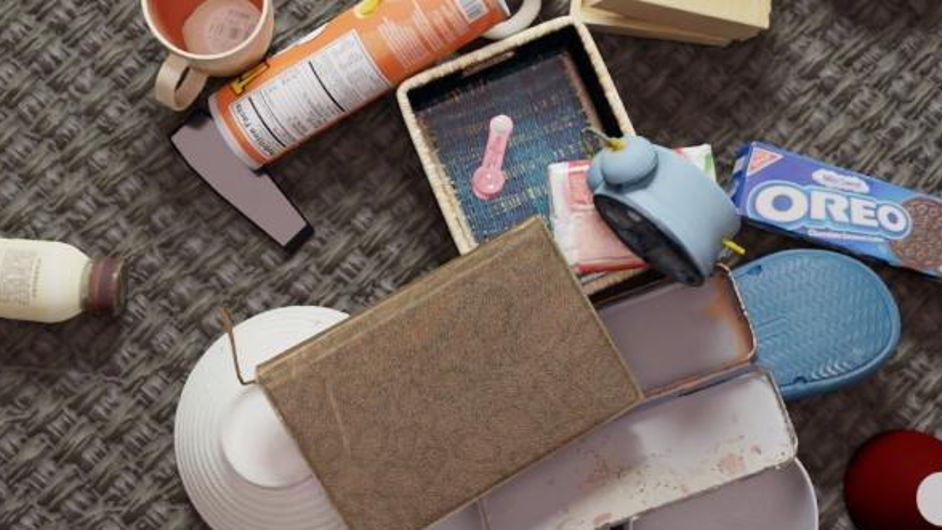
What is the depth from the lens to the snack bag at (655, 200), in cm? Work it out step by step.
Opposite edges: (550, 216), (739, 216)
Physical size across the view ≈ 12.7 cm
Size in the image = 739 − 550 = 189 px
Focal length ≈ 1470 px
Distance from the camera = focal length × physical size ÷ size in the image = 1470 × 12.7 ÷ 189 = 98.8 cm
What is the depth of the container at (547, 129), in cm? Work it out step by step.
Opposite edges: (421, 168), (615, 85)
Physical size across the view ≈ 15.0 cm
Size in the image = √((615 − 421)² + (168 − 85)²) = 211 px
Distance from the camera = focal length × physical size ÷ size in the image = 1470 × 15.0 ÷ 211 = 104.5 cm
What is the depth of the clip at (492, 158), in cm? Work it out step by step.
Opposite edges: (508, 116), (482, 199)
Physical size across the view ≈ 6.0 cm
Size in the image = √((508 − 482)² + (199 − 116)²) = 87 px
Distance from the camera = focal length × physical size ÷ size in the image = 1470 × 6.0 ÷ 87 = 101.4 cm
